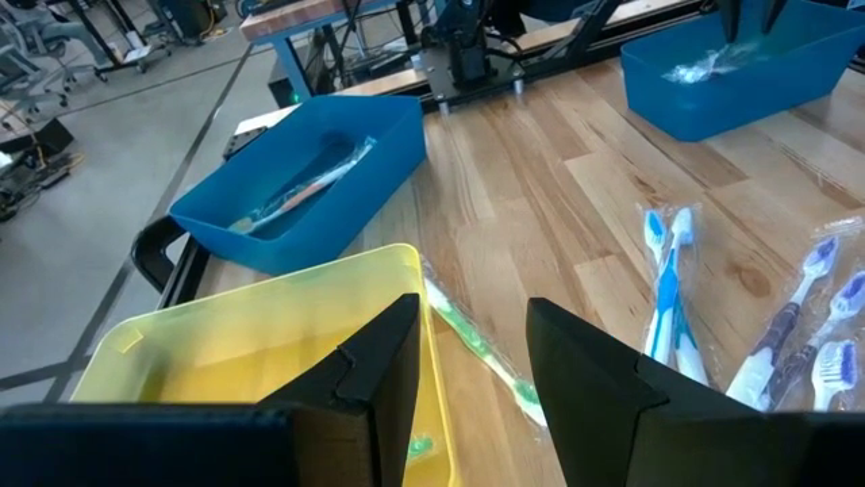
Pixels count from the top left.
> For alignment with the yellow bin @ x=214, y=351, is a rightward move of the end effector required?
nope
> Calculate the end-effector-frame translation, excluding approach, that aligns the gripper with the toothbrush @ x=749, y=383.
right by 168 mm; down by 101 mm
> Question for the scene: gripper goes 49 mm ahead in its facing direction — is the toothbrush @ x=749, y=383 still beyond it?
yep
> Along the line the hand is pointing, how far ahead of the fingertips does the yellow bin lie?
approximately 221 mm
